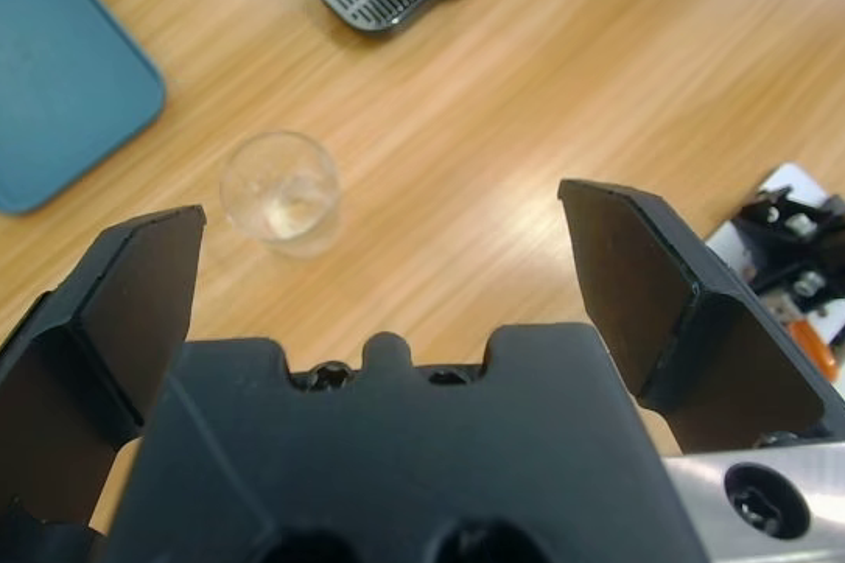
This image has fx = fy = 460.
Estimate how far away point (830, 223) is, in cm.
30.8
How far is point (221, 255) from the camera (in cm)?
35.7
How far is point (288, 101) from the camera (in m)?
0.38
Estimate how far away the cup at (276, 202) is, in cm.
35.7
